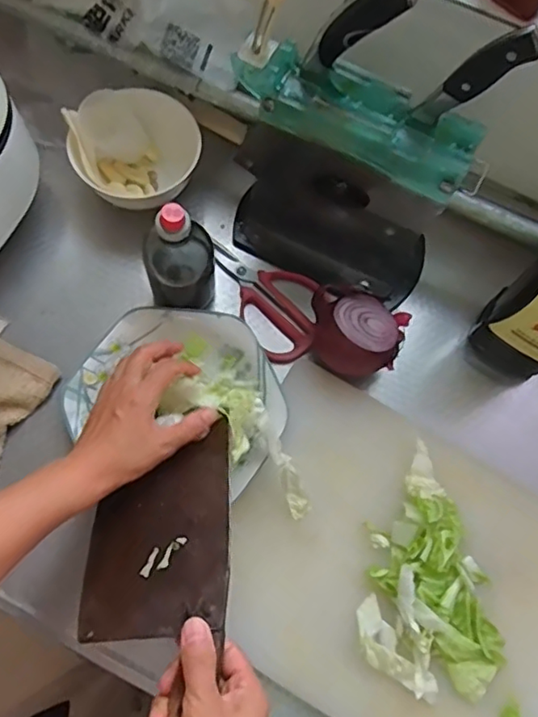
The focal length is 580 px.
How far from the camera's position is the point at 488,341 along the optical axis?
0.631 metres

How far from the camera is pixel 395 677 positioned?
0.510m

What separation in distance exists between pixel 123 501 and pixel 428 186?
1.192ft

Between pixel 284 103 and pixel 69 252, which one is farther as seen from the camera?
pixel 69 252

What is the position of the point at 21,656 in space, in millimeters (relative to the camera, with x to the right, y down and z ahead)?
(-542, 651, 1261)

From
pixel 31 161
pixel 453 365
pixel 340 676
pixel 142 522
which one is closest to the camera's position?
pixel 142 522

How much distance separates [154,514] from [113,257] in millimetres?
358

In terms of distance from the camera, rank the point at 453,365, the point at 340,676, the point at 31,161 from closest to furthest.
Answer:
the point at 340,676 → the point at 31,161 → the point at 453,365

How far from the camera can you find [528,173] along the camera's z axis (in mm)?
765

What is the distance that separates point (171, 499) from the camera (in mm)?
475

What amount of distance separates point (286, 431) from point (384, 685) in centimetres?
24.2

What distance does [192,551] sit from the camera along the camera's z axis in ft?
1.458

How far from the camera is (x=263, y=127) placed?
2.043ft

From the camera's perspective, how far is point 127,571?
0.443 metres

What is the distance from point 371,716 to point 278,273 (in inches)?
17.25

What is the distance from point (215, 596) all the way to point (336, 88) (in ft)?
1.346

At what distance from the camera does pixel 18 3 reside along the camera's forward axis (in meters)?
0.609

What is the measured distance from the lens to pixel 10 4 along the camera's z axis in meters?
0.605

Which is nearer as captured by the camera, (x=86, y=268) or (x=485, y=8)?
(x=485, y=8)

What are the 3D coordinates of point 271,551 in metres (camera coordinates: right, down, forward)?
(0.002, 0.184, 0.553)

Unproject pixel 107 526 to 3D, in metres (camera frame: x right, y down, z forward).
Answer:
(-0.133, 0.138, 0.475)

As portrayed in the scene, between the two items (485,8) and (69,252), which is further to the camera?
(69,252)

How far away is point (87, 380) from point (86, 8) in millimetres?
383
